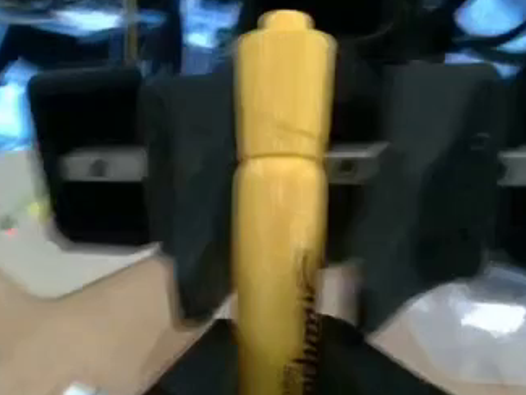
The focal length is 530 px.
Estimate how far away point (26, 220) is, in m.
0.413
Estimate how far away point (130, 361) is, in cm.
40.8
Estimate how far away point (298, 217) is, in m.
0.095
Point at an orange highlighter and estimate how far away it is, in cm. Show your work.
Position in the image: (285, 52)
Endpoints: (233, 274), (317, 276)
Span in the image = sqrt((317 - 233)^2 + (276 - 274)^2) = 84 px
Real span: about 1.5 cm
Depth = focal length * real span / span in the image = 530 * 1.5 / 84 = 9.5 cm
